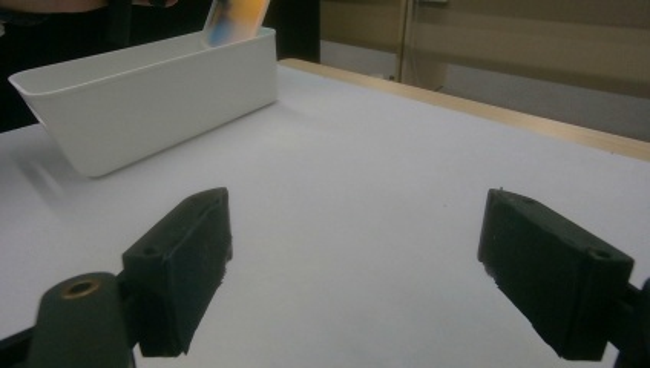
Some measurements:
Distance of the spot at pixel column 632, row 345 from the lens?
6.1 cm

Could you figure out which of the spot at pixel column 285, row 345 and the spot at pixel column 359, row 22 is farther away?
the spot at pixel column 359, row 22

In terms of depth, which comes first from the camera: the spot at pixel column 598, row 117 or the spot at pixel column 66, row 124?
the spot at pixel column 66, row 124

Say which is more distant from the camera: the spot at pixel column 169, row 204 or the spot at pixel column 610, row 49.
the spot at pixel column 610, row 49

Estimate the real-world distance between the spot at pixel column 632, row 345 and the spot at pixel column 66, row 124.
37.9 cm

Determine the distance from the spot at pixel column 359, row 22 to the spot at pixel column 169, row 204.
169.9 cm

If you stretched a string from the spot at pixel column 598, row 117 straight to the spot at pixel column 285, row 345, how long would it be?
205.3 cm

